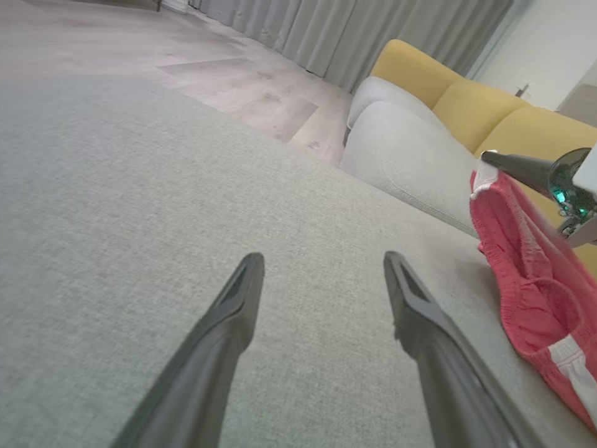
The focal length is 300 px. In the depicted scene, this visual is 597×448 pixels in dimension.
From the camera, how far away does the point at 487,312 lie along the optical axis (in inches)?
10.44

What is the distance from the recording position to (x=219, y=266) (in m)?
0.193

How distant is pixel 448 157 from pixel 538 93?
144.8 centimetres

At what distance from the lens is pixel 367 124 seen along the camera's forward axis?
3.781 ft

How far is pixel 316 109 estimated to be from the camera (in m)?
2.168

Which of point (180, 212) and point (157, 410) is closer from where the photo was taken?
point (157, 410)

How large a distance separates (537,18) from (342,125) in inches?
68.84

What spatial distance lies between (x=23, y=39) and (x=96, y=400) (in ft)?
5.232

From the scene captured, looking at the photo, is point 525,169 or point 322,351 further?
point 525,169

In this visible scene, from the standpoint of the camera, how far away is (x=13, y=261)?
0.496ft

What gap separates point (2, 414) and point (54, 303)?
0.048 m

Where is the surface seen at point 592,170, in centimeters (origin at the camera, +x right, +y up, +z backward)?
(20.3, 3.8, -19.1)

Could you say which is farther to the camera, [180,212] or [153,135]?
[153,135]

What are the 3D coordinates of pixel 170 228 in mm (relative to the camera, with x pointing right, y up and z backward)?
(-82, -3, -203)

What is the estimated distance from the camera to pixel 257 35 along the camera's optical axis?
3346 millimetres

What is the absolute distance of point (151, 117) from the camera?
31.9 centimetres

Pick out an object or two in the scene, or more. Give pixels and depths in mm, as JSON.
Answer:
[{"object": "pale grey seat cushion", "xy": [408, 156], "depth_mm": 741}]

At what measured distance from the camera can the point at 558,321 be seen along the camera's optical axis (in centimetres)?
23.7
